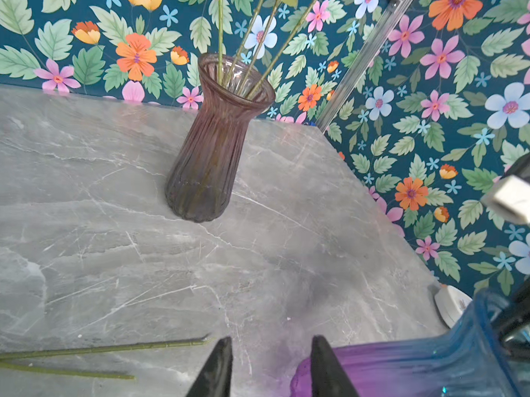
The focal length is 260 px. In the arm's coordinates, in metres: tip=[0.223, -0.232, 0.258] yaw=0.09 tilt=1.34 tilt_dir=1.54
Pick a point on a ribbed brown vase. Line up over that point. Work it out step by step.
Ribbed brown vase: at (211, 150)
Spot straight below the gripper: below the picture
Offset right in the picture ≈ -0.040 m
Offset up in the picture ≈ 0.264 m
Picture right, in the arm's axes = (cos(yaw), sin(yaw)) = (cos(0.09), sin(0.09)) = (0.996, 0.090)
Picture up, in the arm's axes = (-sin(yaw), cos(yaw)) = (-0.090, 0.996)
Move = offset right × picture right + offset up × picture up = -0.040 × (0.996, 0.090) + 0.264 × (-0.090, 0.996) = (-0.064, 0.259) m
Target = tip + move = (0.223, -0.232) + (-0.064, 0.259) = (0.159, 0.027) m
Distance to move = √((-0.064)² + 0.259²) = 0.267 m
Lined up already (within 0.02 m)? 0.267 ≥ 0.02, so no
